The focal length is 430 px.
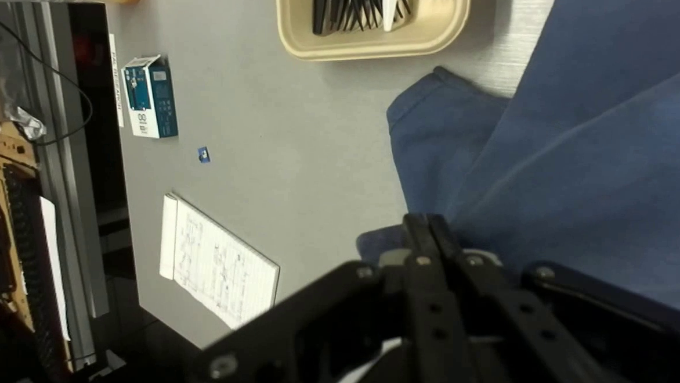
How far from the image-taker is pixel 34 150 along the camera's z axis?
0.70 metres

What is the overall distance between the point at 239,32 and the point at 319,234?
21.9 cm

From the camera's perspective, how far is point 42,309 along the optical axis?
78.7 centimetres

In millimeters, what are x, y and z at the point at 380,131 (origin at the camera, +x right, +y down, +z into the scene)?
(34, -50, 353)

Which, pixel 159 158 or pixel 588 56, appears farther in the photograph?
pixel 159 158

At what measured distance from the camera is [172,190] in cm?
56.9

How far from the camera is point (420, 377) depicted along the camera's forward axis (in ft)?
0.25

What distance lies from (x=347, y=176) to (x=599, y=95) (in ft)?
0.69

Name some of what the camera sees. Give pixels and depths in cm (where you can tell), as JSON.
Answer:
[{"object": "small box", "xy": [151, 99], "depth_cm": 50.3}, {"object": "shirt", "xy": [597, 181]}, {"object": "beige tray", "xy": [371, 51], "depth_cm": 28.2}, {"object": "notepad", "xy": [220, 261], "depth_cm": 53.3}]

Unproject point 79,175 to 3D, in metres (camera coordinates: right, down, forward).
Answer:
(-0.449, -0.027, 0.738)

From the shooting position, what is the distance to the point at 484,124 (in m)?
0.28

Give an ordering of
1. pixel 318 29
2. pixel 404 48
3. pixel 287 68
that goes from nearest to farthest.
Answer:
pixel 404 48 < pixel 318 29 < pixel 287 68

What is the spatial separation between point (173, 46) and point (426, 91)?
13.21 inches

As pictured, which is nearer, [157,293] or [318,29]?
[318,29]

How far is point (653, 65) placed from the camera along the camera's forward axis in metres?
0.22

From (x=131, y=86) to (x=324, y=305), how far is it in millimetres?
507

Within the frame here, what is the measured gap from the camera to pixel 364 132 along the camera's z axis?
1.196 feet

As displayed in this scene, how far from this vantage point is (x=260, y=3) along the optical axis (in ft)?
1.32
